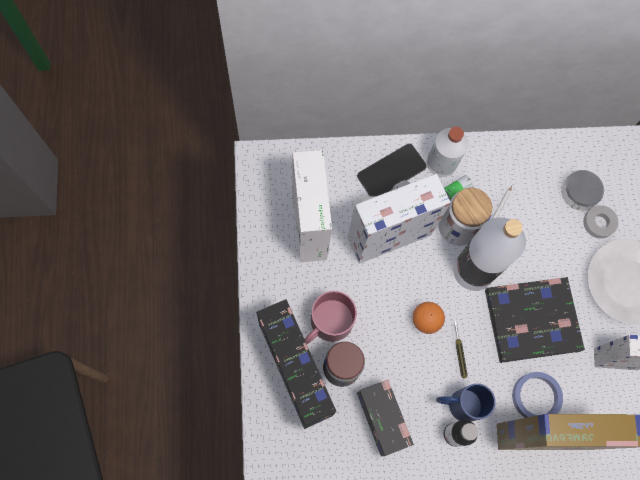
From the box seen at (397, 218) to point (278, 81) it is 0.57 m.
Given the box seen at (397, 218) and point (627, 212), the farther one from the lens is point (627, 212).
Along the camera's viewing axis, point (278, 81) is 1.82 m out.
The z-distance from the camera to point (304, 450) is 1.52 m.
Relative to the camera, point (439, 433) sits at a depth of 1.54 m.
